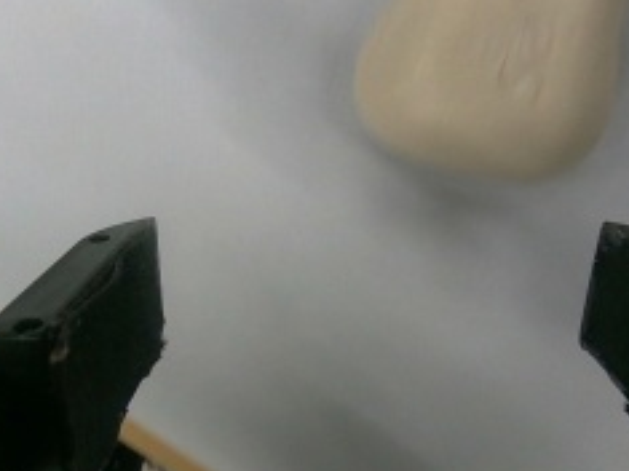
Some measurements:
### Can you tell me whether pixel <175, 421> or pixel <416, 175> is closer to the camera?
pixel <416, 175>

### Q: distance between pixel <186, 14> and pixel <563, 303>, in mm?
122

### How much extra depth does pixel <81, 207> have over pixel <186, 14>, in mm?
24

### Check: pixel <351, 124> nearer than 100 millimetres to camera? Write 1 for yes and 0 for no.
0

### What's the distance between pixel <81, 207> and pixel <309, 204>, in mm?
66

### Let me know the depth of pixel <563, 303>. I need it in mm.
155

